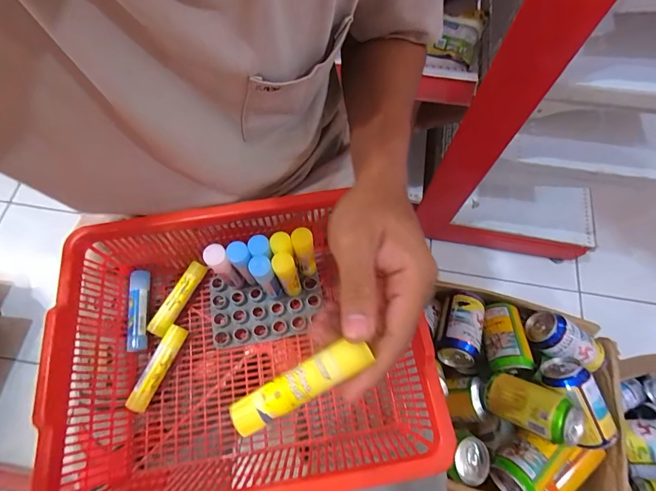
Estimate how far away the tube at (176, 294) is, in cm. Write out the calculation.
Edges: (202, 264), (153, 334)
True size ≈ 8.8 cm
Size in the image = sqrt((202 - 153)^2 + (334 - 264)^2) = 85 px
Focal length ≈ 360 px
Depth = focal length * true size / size in the image = 360 * 8.8 / 85 = 37.3 cm
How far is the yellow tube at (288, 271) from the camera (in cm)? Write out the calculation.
Edges: (279, 252), (295, 296)
True size ≈ 4.5 cm
Size in the image = sqrt((295 - 279)^2 + (296 - 252)^2) = 47 px
Depth = focal length * true size / size in the image = 360 * 4.5 / 47 = 34.5 cm
